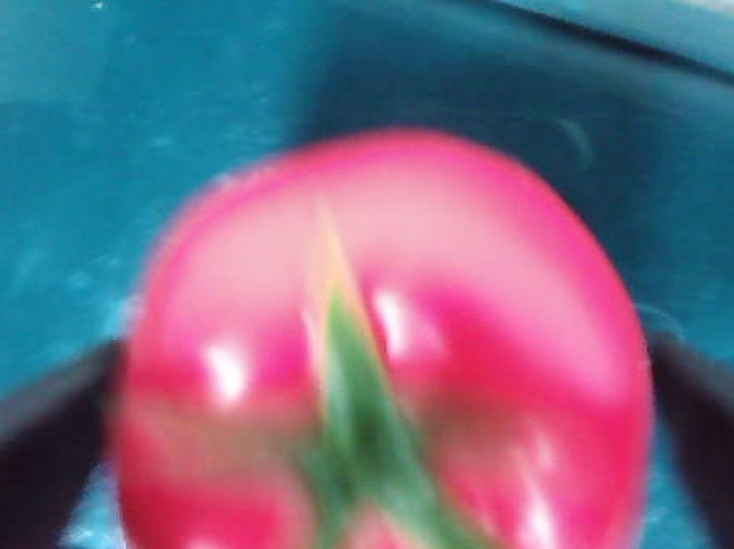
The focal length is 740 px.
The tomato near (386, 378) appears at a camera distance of 8.4 centimetres.
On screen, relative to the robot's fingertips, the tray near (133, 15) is higher.
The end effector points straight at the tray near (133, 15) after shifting 5.3 centimetres to the left and 4.9 centimetres up.
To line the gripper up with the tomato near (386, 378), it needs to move 0.1 centimetres to the left.
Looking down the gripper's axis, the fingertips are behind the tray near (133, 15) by 5.1 centimetres.
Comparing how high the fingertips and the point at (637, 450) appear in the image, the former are higher.
